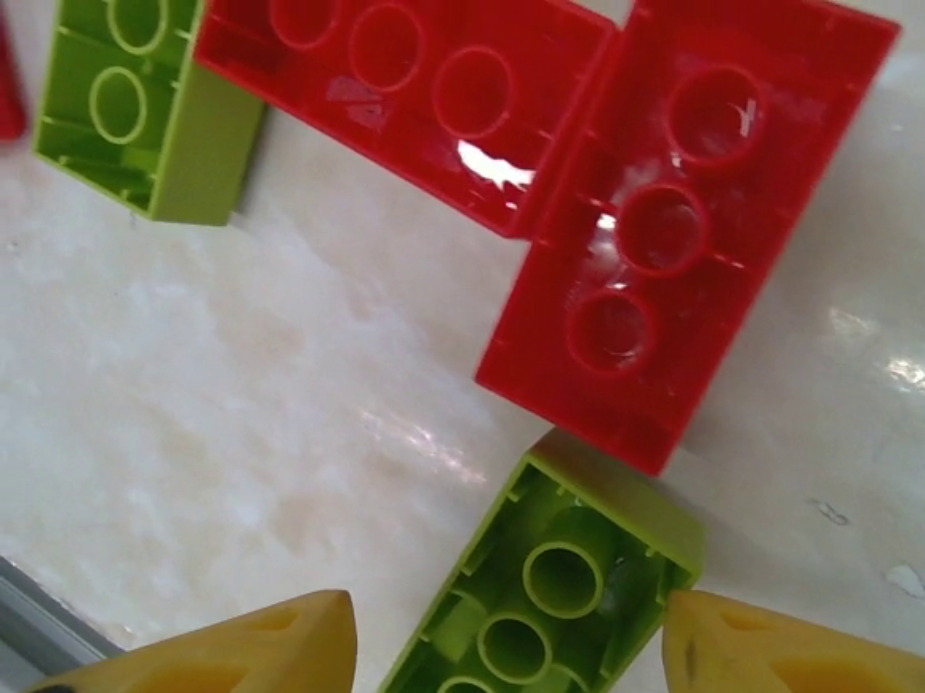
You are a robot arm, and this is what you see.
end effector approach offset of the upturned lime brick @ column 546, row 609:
5 millimeters
